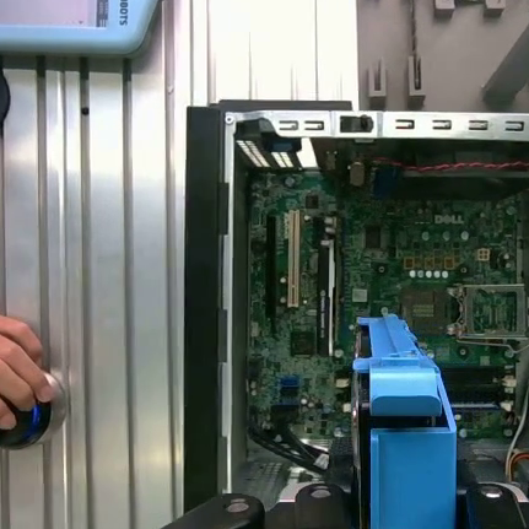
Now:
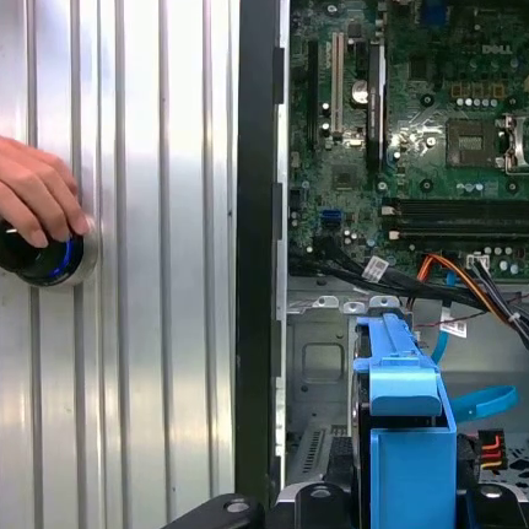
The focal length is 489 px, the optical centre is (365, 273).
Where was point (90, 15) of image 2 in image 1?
[57, 179]
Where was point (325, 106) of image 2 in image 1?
[283, 275]
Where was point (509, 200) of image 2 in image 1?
[460, 366]
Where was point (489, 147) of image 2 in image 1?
[440, 315]
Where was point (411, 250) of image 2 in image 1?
hidden
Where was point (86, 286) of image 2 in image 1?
[55, 440]
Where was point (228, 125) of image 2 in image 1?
hidden
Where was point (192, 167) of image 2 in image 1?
[156, 327]
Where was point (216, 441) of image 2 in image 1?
out of view
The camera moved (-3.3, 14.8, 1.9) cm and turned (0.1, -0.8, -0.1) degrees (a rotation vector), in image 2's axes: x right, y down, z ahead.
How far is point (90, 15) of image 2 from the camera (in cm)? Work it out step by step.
Match in image 1: (57, 179)
Lens distortion: small
Corrected for the turn = (57, 179) rotated by (-0.1, 0.8, 0.1) degrees = (67, 180)
Disparity in y = 180 - 15 = 165 px
Pixels from centre = 180 - 273 = -93 px
Depth = (focal length * move down - pixels from centre * move ahead) / disparity = (489 * 14.8 - (-93) * 1.9) / 165 = (7237.2 - (-176.7)) / 165 = 7413.9 / 165 = 44.9 cm
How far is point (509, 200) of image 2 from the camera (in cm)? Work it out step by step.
Match in image 1: (460, 366)
Lens distortion: small
Corrected for the turn = (460, 366) rotated by (-0.1, 0.8, 0.1) degrees = (467, 367)
Disparity in y = 367 - 200 = 167 px
Pixels from centre = 367 - 273 = 94 px
Depth = (focal length * move down - pixels from centre * move ahead) / disparity = (489 * 14.8 - 94 * 1.9) / 167 = (7237.2 - 178.6) / 167 = 7058.6 / 167 = 42.3 cm
